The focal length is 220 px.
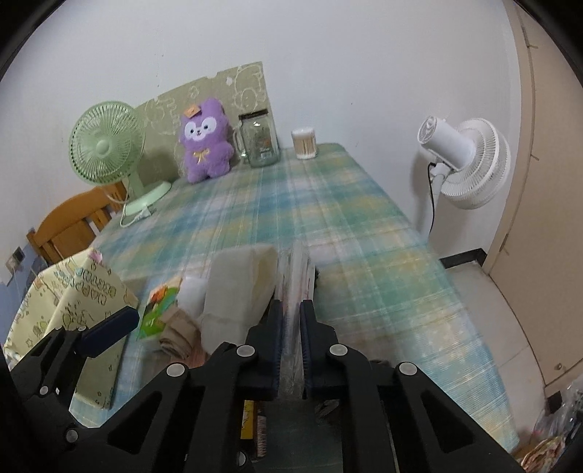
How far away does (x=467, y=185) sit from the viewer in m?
0.423

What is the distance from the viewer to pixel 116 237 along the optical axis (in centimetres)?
41.4

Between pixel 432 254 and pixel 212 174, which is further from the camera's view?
pixel 212 174

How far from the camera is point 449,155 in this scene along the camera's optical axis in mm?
432

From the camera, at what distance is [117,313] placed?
4.77 inches

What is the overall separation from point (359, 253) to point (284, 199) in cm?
17.6

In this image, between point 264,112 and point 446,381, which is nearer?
point 446,381

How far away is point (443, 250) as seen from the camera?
0.920 metres

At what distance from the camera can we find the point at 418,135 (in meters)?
0.483

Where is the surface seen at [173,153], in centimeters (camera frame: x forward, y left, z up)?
(57.3, 35.3, 29.5)

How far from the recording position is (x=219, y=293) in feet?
0.502

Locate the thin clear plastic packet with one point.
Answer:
[295, 280]

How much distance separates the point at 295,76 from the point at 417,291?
584 mm

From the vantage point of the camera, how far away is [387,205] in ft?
0.987

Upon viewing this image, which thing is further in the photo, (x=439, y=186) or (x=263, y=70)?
(x=439, y=186)

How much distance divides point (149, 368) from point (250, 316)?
0.473 ft

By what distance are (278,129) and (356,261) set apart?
0.496 metres

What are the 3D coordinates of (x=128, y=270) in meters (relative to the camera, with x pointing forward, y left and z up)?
(0.300, 0.266, -0.034)
